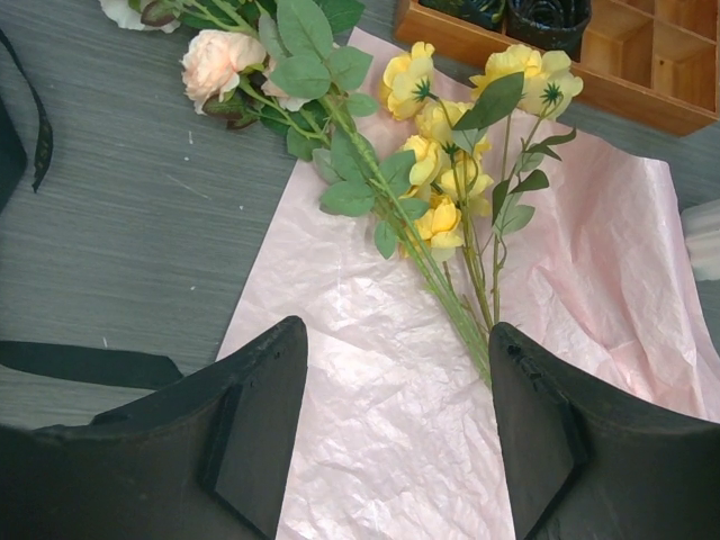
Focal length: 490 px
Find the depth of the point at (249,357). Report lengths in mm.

Close to 112 millimeters.

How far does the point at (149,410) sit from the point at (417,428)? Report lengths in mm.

345 millimeters

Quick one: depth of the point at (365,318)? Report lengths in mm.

Its depth is about 403 millimeters.

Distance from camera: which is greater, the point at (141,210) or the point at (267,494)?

The point at (141,210) is the farther one.

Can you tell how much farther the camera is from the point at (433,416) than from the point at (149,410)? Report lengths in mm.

Roughly 322 millimeters.

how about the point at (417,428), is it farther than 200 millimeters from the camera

yes

